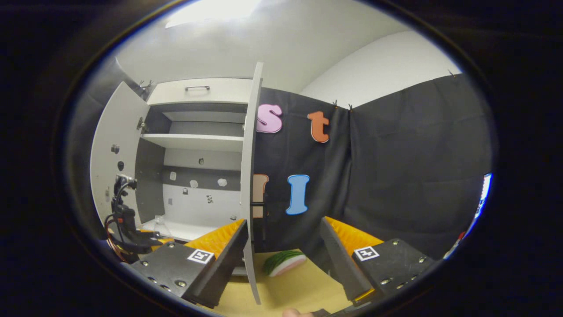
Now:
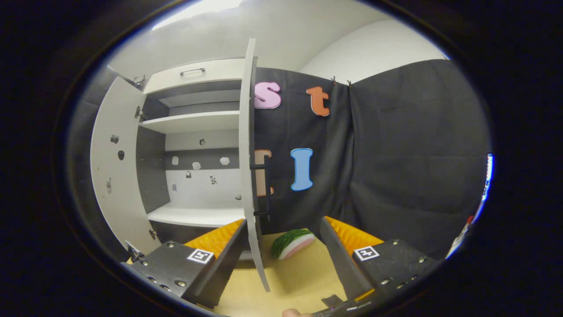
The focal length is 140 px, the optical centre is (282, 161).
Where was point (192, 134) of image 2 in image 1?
[192, 152]
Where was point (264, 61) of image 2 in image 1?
[268, 81]
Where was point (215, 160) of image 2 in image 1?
[212, 180]
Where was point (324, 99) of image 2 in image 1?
[325, 125]
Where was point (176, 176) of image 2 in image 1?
[172, 191]
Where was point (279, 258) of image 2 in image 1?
[270, 275]
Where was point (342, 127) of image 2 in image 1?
[340, 153]
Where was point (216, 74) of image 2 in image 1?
[220, 95]
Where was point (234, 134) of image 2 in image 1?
[233, 156]
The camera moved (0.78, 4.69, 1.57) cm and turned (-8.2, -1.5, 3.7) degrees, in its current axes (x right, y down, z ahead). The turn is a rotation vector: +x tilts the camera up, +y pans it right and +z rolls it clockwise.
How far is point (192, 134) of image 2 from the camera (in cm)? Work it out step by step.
In image 1: (192, 152)
Lens distortion: too large to triangulate
Depth by eye: about 65.0 cm
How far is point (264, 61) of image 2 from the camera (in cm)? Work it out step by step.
In image 1: (268, 81)
Lens distortion: too large to triangulate
Depth by eye: about 190.4 cm
